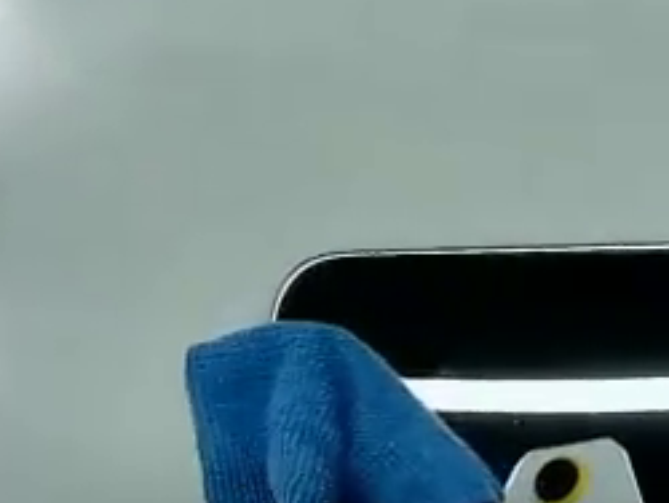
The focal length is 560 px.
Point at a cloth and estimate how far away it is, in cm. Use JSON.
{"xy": [314, 434], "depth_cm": 10.5}
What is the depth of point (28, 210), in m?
0.245
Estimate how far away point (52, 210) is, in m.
0.236
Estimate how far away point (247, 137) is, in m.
0.196
